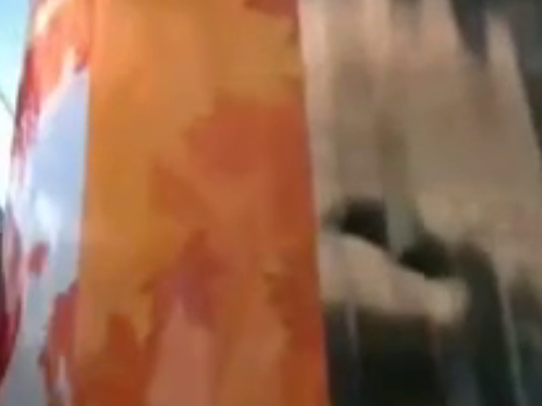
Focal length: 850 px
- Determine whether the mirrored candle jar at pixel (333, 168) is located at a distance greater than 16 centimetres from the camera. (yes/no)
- no
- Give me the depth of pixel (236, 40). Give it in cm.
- 6.9 centimetres
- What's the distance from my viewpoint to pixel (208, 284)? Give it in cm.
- 6.3 centimetres
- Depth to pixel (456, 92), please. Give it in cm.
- 6.7 centimetres
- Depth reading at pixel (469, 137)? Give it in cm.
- 6.6 centimetres
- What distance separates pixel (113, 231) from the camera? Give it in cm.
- 6.7 centimetres
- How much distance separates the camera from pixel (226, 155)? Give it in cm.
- 6.6 centimetres
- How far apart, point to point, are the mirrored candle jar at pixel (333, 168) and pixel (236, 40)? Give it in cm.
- 1.4 centimetres
